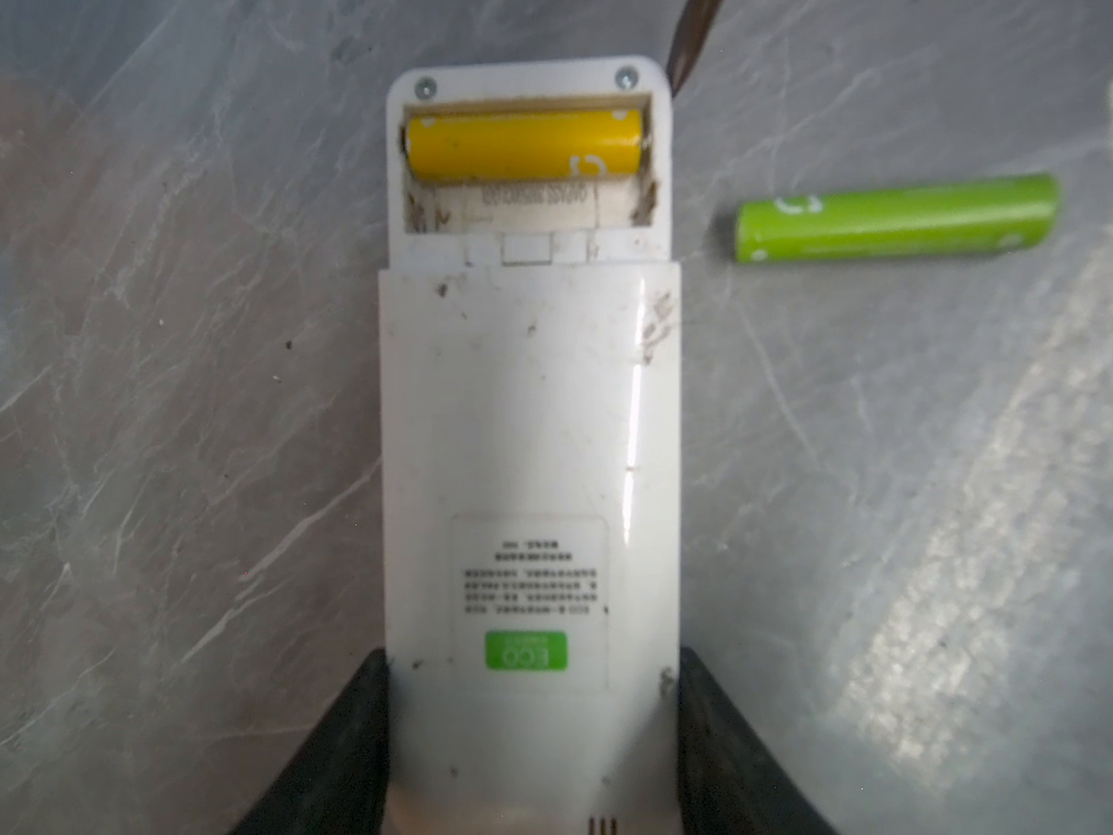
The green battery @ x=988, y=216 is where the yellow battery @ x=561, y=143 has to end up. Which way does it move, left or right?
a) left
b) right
b

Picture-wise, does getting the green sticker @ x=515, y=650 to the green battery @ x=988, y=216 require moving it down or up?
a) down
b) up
b

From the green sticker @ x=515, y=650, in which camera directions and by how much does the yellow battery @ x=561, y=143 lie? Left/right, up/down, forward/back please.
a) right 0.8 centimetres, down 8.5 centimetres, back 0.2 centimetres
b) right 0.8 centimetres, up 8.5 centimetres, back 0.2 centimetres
b

